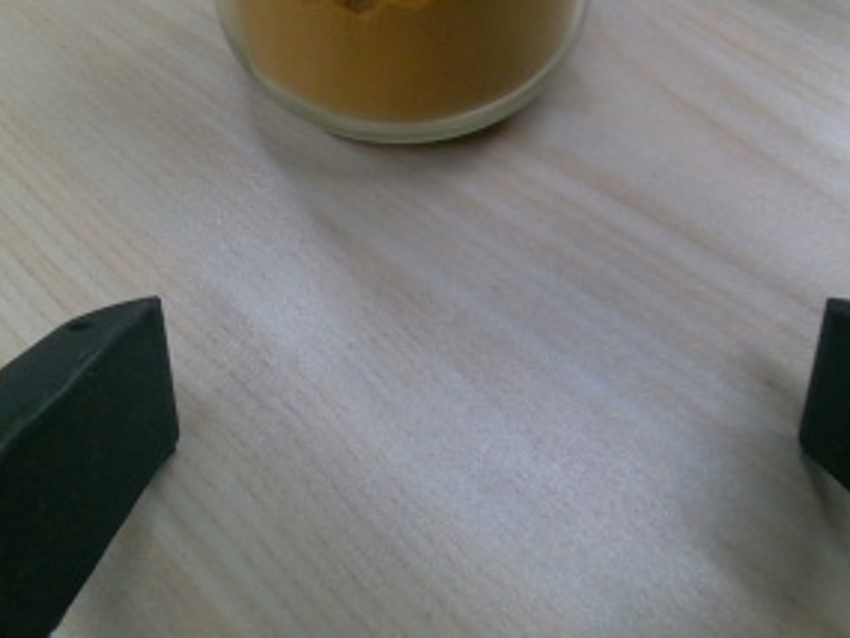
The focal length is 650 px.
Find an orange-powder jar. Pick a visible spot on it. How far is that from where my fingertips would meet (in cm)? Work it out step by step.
Where the fingertips would meet: pixel (479, 317), depth: about 11.2 cm
Orange-powder jar: pixel (401, 13), depth: about 12.7 cm
Forward = object depth - fingertip depth = 12.7 - 11.2 = 1.5 cm
Right of the fingertips: about -1.4 cm
Down from the fingertips: about -5.9 cm
Total distance = sqrt(forward^2 + right^2 + down^2) = sqrt(1.5^2 + (-1.4)^2 + (-5.9)^2) = 6.2 cm
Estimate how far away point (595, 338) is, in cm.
13.2
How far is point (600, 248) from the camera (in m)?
0.141
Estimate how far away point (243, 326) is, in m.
0.134
